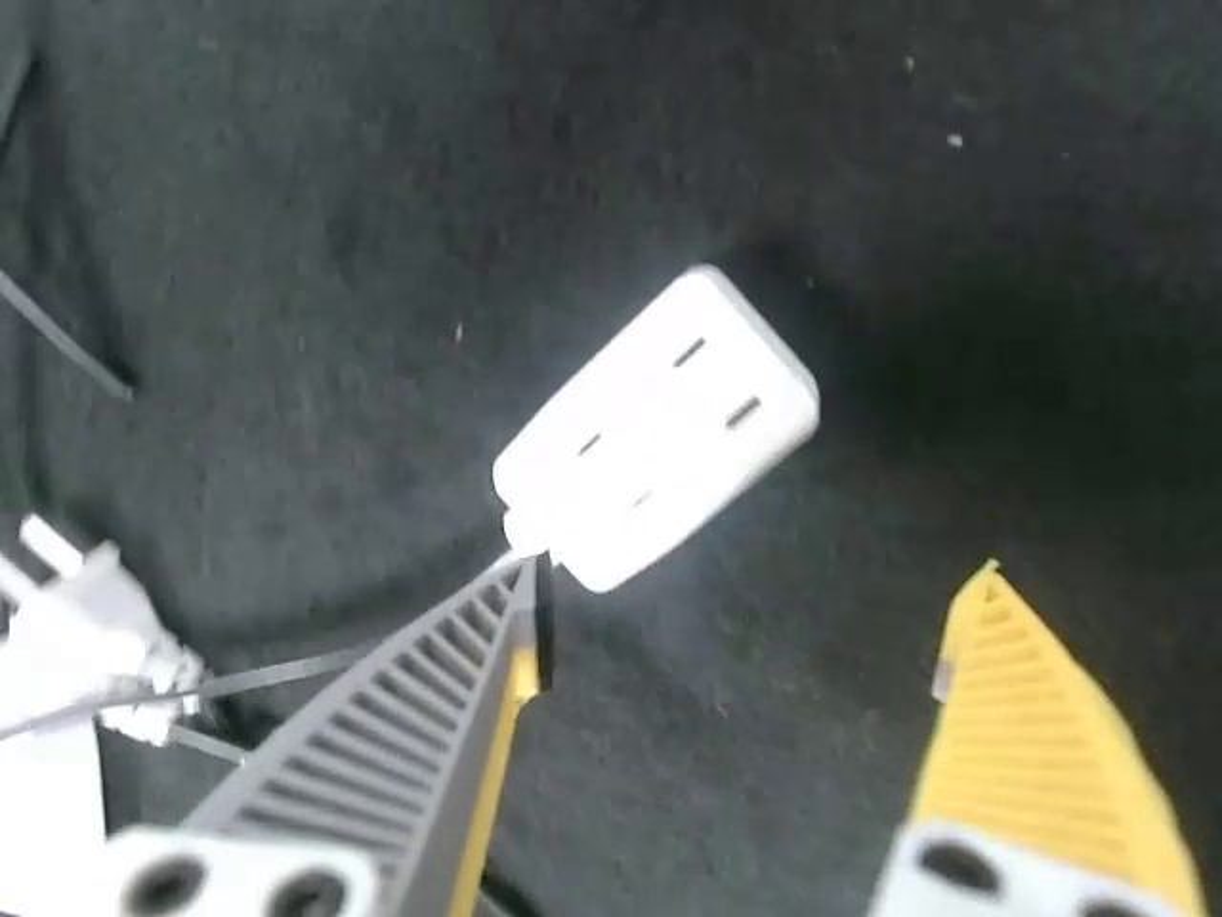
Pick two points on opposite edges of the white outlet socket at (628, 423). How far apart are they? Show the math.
Actual size: about 3.2 cm
Edges: (581, 369), (709, 516)
Size in pixels = sqrt((709 - 581)^2 + (516 - 369)^2) = 195 px
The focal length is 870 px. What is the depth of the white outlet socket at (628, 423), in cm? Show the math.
Distance = focal length * actual size / size in pixels = 870 * 3.2 / 195 = 14.3 cm
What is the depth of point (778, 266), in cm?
14.8
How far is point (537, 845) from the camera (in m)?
0.180
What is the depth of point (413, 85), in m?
0.160
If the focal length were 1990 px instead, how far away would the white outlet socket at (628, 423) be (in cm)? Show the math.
Distance = focal length * actual size / size in pixels = 1990 * 3.2 / 195 = 32.7 cm
